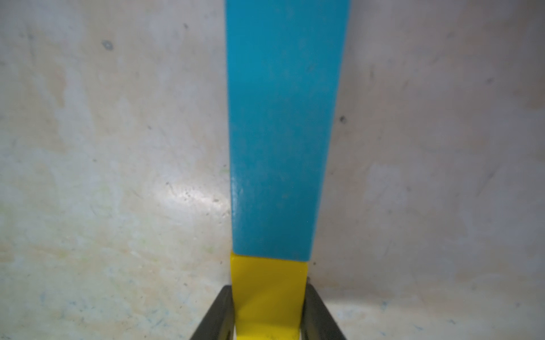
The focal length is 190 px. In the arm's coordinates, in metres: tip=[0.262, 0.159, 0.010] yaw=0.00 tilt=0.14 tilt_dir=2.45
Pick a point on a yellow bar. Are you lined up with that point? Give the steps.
Yellow bar: pixel (268, 303)
Spot straight below the gripper: (270, 289)
Gap right in the picture ≈ 0.001 m
Gap up in the picture ≈ 0.006 m (as if seen from straight overhead; perspective puts the point's pixel below the landing spot)
Picture right, in the arm's axes = (cos(yaw), sin(yaw)) = (cos(0.00), sin(0.00)) = (1.000, 0.000)
Picture up, in the arm's axes = (-sin(yaw), cos(yaw)) = (0.000, 1.000)
Move = gap right × picture right + gap up × picture up = 0.001 × (1.000, 0.000) + 0.006 × (0.000, 1.000) = (0.001, 0.006) m
New position = tip + move = (0.262, 0.159) + (0.001, 0.006) = (0.263, 0.165) m
Distance to move = √(0.001² + 0.006²) = 0.006 m
Lined up (within 0.02 m)? 0.006 < 0.02, so yes
